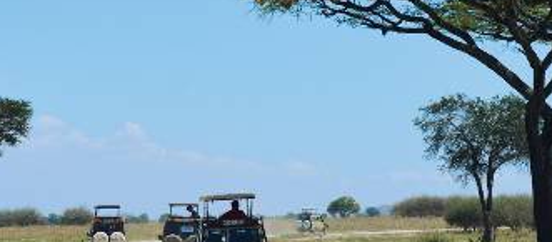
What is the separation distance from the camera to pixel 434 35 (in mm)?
30756

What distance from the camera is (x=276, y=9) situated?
3042 cm

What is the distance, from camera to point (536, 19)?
31846 millimetres

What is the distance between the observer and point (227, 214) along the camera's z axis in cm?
2855

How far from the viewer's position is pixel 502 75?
29851 millimetres

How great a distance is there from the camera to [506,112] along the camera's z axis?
75.1 meters

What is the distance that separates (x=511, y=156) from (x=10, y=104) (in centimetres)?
2869

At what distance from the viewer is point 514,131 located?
2917 inches

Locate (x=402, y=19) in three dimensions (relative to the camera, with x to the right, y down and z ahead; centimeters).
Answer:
(298, -240, 3102)

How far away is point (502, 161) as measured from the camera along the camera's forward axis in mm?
75048

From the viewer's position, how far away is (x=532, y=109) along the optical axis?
1154 inches

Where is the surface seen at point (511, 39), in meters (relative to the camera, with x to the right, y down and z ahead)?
(6.08, -2.11, 33.88)

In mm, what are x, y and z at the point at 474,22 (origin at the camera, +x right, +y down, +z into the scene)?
(5217, -2589, 34531)

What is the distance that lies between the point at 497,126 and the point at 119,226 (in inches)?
1003
